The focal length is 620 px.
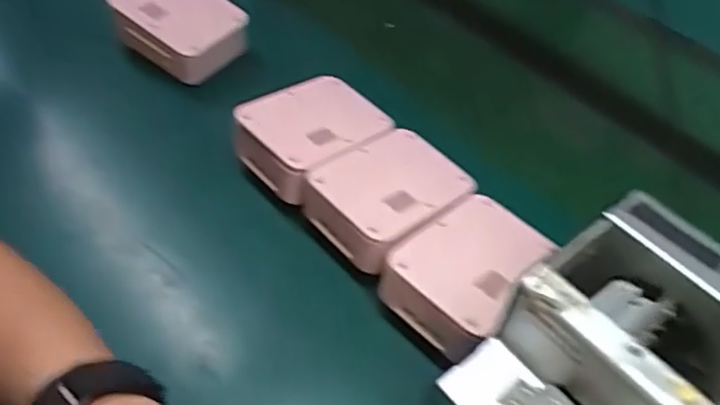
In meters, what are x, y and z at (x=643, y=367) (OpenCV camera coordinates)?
(0.153, 0.088, 0.333)

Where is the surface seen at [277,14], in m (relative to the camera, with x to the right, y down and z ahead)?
(-0.115, -0.261, 0.860)

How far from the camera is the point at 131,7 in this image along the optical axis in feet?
2.16

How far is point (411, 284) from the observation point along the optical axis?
0.47 m

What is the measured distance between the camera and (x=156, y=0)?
67.6cm

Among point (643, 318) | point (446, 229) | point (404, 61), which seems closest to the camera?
point (643, 318)

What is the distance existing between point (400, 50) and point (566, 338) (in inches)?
23.28

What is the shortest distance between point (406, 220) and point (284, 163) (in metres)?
0.12

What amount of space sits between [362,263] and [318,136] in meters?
0.13

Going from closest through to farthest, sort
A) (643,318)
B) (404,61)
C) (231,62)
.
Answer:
(643,318) → (231,62) → (404,61)

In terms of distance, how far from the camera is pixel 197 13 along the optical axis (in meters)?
0.67

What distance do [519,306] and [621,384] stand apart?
0.07 metres

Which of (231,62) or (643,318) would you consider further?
(231,62)

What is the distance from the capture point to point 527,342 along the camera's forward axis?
1.325 feet

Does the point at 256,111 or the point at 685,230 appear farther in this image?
the point at 256,111

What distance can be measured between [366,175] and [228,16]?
0.27 meters

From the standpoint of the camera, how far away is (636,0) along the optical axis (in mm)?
989

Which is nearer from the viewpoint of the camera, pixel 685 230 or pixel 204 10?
pixel 685 230

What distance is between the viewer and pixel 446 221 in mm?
510

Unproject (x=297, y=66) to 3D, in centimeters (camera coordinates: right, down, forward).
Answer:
(-9.2, -19.9, 90.8)

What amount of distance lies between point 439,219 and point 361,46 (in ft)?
1.49

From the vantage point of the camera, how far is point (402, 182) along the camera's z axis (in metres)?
0.53

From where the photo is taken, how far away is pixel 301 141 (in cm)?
55.7
